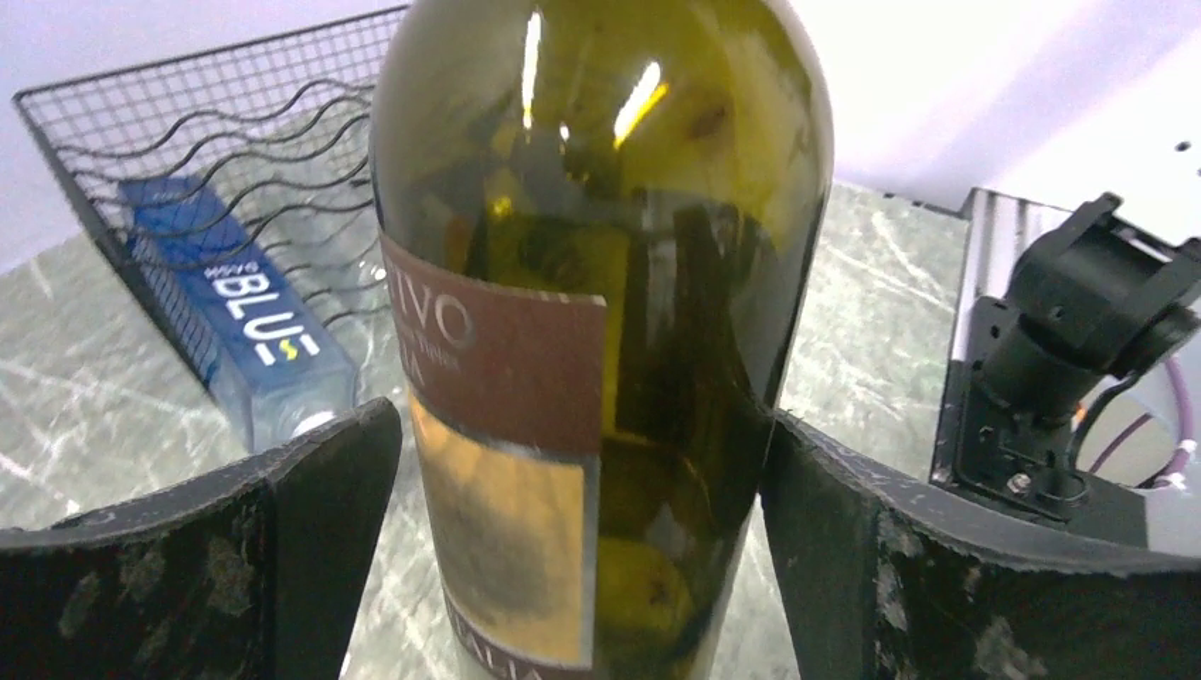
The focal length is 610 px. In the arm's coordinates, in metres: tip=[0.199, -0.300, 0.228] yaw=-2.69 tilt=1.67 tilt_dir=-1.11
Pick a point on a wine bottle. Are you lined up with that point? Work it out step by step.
Wine bottle: at (602, 138)
Spot straight below the gripper: below the image
Gap right in the image ≈ 0.004 m
Gap up in the image ≈ -0.022 m, ignoring height (the point only appears above the landing spot because of the viewpoint)
Image right, in the arm's axes = (cos(yaw), sin(yaw)) = (cos(-2.69), sin(-2.69)) = (-0.900, -0.436)
Image up, in the arm's axes = (-sin(yaw), cos(yaw)) = (0.436, -0.900)
Move = gap right · image right + gap up · image up = 0.004 · (-0.900, -0.436) + (-0.022) · (0.436, -0.900) = (-0.013, 0.018) m
Target = tip + move = (0.199, -0.300) + (-0.013, 0.018) = (0.186, -0.282) m
Distance to move = √((-0.013)² + 0.018²) = 0.022 m
Lined up (within 0.02 m)? 0.022 ≥ 0.02, so no
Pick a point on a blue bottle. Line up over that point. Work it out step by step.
Blue bottle: at (276, 371)
Spot straight below the gripper: below the image
Gap right in the image ≈ -0.166 m
Gap up in the image ≈ 0.128 m
Image right, in the arm's axes = (cos(yaw), sin(yaw)) = (cos(-2.69), sin(-2.69)) = (-0.900, -0.436)
Image up, in the arm's axes = (-sin(yaw), cos(yaw)) = (0.436, -0.900)
Move = gap right · image right + gap up · image up = -0.166 · (-0.900, -0.436) + 0.128 · (0.436, -0.900) = (0.205, -0.043) m
Target = tip + move = (0.199, -0.300) + (0.205, -0.043) = (0.404, -0.343) m
Distance to move = √(0.205² + (-0.043)²) = 0.209 m
Lined up already (within 0.02 m)? 0.209 ≥ 0.02, so no
